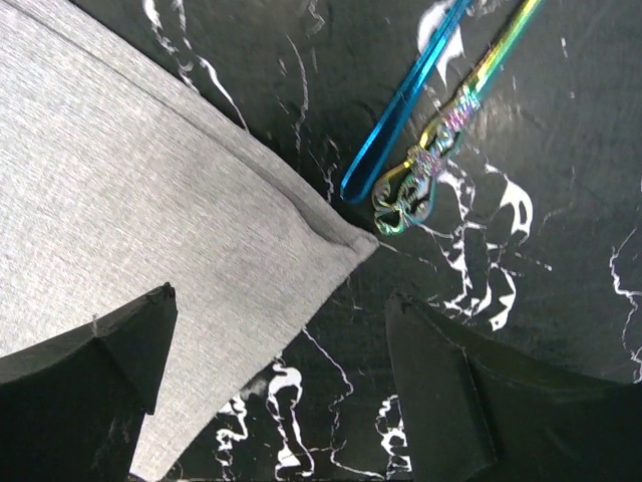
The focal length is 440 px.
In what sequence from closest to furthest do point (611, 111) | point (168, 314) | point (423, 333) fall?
point (423, 333), point (168, 314), point (611, 111)

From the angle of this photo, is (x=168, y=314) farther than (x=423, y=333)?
Yes

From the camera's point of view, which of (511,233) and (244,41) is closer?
(244,41)

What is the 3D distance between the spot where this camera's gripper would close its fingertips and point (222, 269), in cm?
6.9

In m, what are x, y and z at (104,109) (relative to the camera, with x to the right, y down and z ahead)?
(-0.088, -0.053, 0.173)

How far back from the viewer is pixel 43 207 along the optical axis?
0.650ft

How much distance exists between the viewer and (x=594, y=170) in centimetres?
17.5

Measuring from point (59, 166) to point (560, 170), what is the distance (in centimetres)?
21.1

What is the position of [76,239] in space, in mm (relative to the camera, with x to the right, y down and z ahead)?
(-120, -1, 206)

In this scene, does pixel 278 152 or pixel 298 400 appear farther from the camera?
pixel 298 400

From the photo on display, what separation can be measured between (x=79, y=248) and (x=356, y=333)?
14.5 cm

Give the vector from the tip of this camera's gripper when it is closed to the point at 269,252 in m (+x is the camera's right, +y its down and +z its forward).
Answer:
(-0.009, -0.014, 0.055)

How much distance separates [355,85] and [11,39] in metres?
0.133

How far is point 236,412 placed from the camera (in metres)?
0.264

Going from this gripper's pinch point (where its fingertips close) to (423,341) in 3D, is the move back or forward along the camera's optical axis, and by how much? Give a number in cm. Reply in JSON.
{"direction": "back", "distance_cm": 4.4}

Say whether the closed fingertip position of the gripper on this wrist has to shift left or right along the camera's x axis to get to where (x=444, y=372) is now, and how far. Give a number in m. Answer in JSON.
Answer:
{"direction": "right", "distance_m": 0.040}

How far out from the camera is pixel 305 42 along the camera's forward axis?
0.515 ft

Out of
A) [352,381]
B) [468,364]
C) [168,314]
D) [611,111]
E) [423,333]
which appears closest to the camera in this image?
[468,364]

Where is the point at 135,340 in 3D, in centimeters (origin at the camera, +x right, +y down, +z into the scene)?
(-4.8, 2.6, 10.9)

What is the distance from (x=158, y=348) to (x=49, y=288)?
13.6 centimetres

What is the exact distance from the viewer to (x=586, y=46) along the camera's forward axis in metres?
0.153

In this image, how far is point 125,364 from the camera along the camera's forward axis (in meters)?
0.102

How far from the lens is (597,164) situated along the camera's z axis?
0.568ft

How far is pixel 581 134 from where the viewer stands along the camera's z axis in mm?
168

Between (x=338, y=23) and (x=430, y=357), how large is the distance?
0.117 m

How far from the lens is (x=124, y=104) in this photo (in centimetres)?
17.1

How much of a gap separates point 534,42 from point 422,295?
4.47 inches
